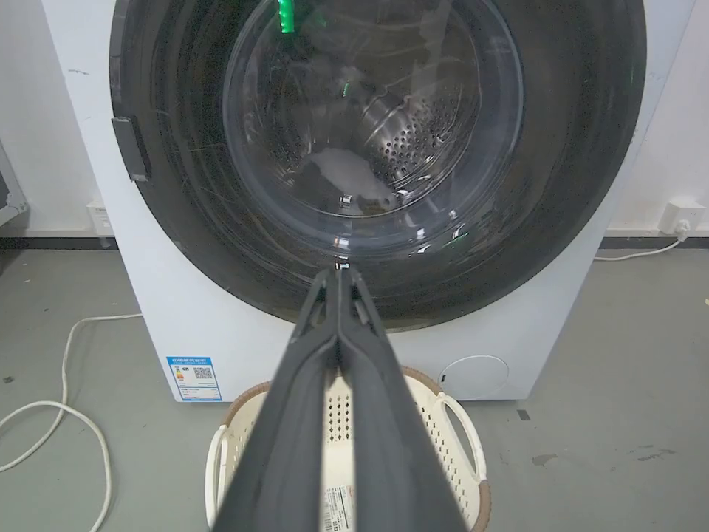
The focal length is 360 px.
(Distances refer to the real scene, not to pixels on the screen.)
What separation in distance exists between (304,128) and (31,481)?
671 millimetres

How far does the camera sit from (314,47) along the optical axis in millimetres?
358

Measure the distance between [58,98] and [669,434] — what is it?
1484 mm

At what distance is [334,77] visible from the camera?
0.380 m

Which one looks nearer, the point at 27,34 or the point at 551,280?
the point at 551,280

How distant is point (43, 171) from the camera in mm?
935

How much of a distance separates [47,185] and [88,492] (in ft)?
2.822

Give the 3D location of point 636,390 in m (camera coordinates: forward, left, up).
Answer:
(0.695, -0.542, -0.240)

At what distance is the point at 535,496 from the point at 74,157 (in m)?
1.268

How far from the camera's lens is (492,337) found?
1.788 ft

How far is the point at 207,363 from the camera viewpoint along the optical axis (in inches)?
21.85

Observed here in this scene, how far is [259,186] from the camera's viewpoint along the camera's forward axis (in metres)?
0.423

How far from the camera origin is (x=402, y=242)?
459 mm

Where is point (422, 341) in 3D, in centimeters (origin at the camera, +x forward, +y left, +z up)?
(54.5, -10.1, -11.4)

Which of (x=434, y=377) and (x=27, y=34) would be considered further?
(x=27, y=34)

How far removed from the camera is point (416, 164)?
0.440 meters

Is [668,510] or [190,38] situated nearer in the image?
[190,38]
